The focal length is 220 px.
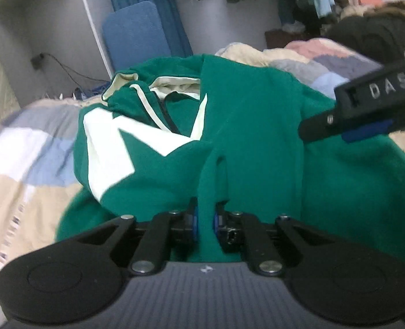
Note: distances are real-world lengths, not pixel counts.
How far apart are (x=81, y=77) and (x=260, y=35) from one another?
76.85 inches

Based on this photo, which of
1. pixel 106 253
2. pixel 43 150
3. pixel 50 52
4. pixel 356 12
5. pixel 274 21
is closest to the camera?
pixel 106 253

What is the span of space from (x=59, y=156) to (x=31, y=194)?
0.131m

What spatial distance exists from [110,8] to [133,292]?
7.230 feet

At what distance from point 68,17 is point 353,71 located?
1453mm

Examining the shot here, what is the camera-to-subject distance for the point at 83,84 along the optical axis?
46.26 inches

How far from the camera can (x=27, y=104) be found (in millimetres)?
959

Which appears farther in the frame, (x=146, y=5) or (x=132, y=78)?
(x=146, y=5)

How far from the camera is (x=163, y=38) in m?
1.133

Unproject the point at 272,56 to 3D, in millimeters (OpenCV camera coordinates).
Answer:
(223, -345, 623)

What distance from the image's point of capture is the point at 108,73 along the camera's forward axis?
1.164 metres

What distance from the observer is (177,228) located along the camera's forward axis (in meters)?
0.095

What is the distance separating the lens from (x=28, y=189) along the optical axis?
1.313 ft

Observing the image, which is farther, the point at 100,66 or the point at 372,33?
the point at 100,66

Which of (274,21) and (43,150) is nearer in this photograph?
(43,150)

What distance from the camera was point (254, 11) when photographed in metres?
1.937

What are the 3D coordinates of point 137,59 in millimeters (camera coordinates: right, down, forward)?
(-393, -622, 1165)

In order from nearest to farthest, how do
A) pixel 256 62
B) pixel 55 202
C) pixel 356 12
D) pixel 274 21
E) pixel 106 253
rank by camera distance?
pixel 106 253 → pixel 55 202 → pixel 256 62 → pixel 356 12 → pixel 274 21

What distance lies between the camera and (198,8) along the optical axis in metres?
1.865

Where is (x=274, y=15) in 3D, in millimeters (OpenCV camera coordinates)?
(814, -1693, 1984)

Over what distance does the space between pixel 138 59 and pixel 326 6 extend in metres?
1.543

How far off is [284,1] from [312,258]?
8.645 ft

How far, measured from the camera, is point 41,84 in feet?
3.558
